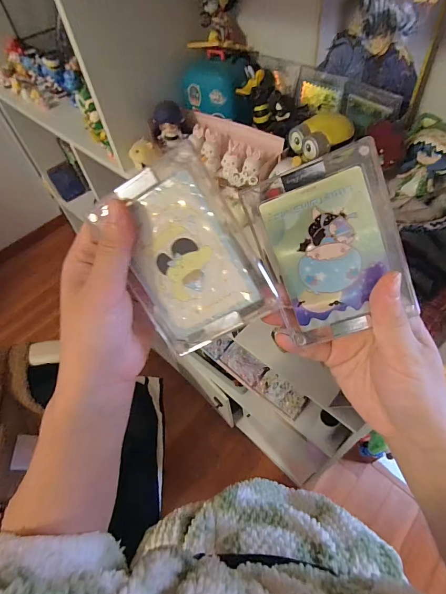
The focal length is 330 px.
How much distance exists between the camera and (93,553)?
0.26m

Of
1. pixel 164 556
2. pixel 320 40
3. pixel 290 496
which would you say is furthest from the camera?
pixel 290 496

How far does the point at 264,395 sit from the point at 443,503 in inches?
24.17

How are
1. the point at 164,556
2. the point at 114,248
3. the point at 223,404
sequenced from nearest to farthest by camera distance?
the point at 114,248
the point at 164,556
the point at 223,404

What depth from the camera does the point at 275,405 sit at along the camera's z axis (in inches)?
31.94

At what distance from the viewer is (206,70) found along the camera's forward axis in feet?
1.53

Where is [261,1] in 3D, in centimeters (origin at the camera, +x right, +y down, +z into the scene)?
(5.4, -41.5, 46.2)

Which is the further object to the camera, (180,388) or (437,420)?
(180,388)

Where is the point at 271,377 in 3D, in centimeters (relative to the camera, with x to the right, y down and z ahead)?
(12.3, 20.5, 84.3)

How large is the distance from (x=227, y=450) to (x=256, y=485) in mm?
939

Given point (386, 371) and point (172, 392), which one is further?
point (172, 392)

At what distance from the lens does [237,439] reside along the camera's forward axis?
1.42m

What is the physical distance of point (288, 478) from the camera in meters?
1.30

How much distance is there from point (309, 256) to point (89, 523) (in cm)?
27.3

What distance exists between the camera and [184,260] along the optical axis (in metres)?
0.20

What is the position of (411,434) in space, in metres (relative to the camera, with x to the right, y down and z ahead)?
(0.118, 0.087, 0.207)

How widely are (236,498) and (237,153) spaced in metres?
0.50

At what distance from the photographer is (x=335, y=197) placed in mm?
194

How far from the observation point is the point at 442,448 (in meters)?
0.20

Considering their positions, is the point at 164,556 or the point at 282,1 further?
the point at 282,1

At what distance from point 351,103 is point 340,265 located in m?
0.31

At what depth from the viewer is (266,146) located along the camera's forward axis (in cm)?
46.7

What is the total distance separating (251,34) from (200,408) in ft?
4.53
